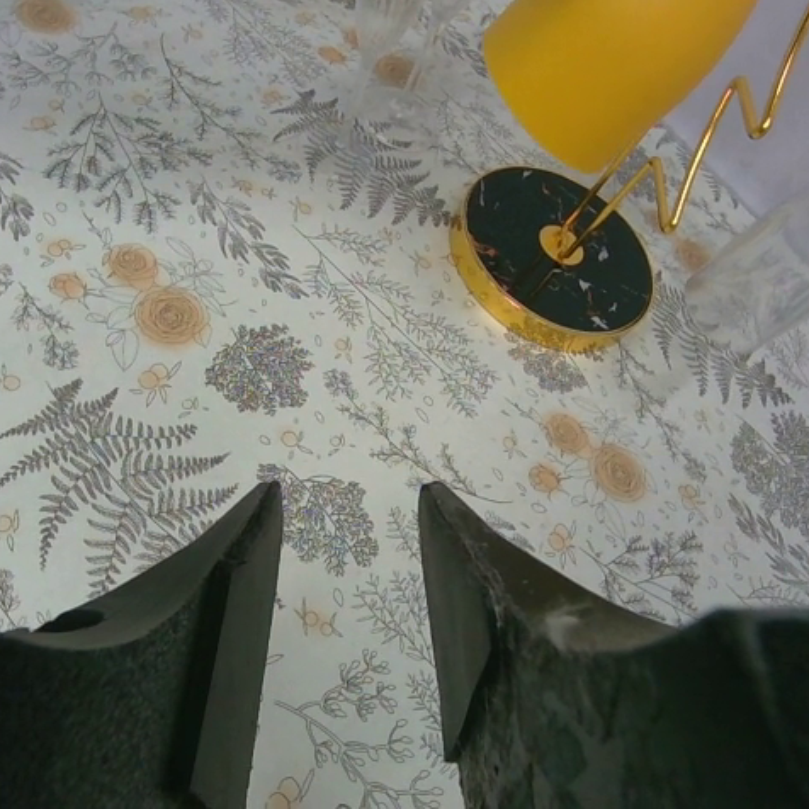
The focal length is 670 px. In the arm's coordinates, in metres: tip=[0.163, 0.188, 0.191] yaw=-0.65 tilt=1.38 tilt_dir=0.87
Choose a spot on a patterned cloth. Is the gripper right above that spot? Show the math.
Patterned cloth: pixel (113, 294)
Going straight down, the gripper lands at: (244, 635)
Offset right in the picture ≈ -0.088 m
Offset up in the picture ≈ 0.179 m
Picture right, in the arm's axes = (cos(yaw), sin(yaw)) = (cos(-0.65), sin(-0.65)) = (0.796, -0.605)
Picture up, in the arm's axes = (-sin(yaw), cos(yaw)) = (0.605, 0.796)
Move = offset right × picture right + offset up × picture up = -0.088 × (0.796, -0.605) + 0.179 × (0.605, 0.796) = (0.038, 0.196) m
Goal = tip + move = (0.163, 0.188) + (0.038, 0.196) = (0.201, 0.384) m
Length of the move = √(0.038² + 0.196²) = 0.200 m
Lined up (within 0.02 m)? 0.200 ≥ 0.02, so no
